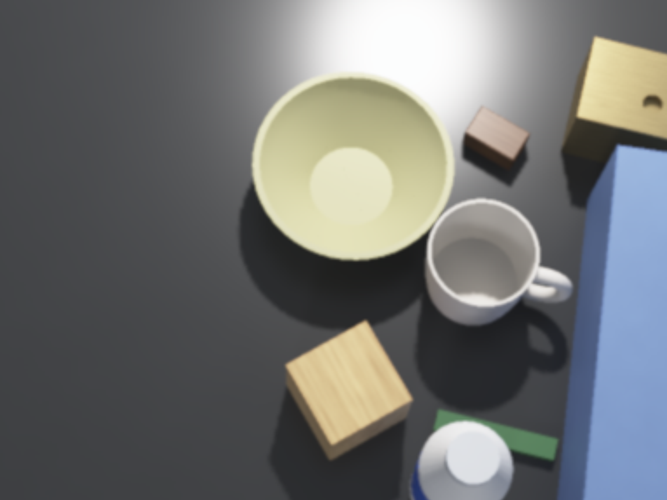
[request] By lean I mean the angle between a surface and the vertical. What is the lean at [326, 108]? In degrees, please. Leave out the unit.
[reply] 38
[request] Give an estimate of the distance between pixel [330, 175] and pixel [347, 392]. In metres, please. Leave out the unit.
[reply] 0.172
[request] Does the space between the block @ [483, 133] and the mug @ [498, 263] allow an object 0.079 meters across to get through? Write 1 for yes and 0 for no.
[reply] 0
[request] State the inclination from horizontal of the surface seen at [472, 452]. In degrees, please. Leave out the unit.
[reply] 0
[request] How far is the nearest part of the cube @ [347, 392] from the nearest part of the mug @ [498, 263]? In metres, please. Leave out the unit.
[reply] 0.051
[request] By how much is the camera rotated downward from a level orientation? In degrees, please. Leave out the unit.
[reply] 72
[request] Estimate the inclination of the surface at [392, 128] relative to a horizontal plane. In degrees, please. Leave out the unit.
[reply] 51
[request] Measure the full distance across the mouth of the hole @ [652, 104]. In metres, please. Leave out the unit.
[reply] 0.013
